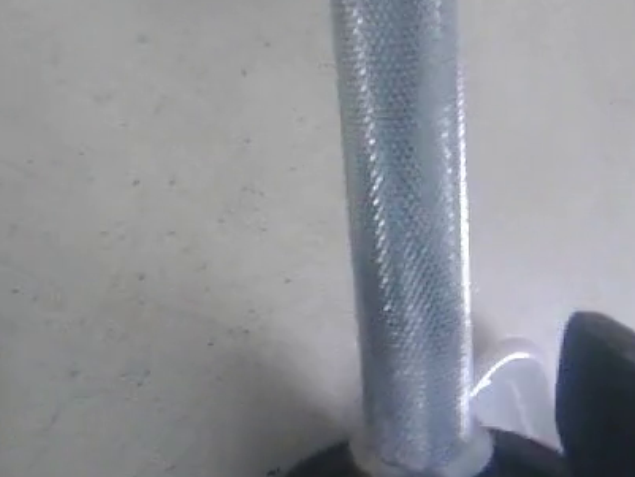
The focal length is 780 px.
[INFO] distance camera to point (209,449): 20.6 cm
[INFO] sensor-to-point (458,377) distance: 16.6 cm
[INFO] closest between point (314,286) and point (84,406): point (84,406)
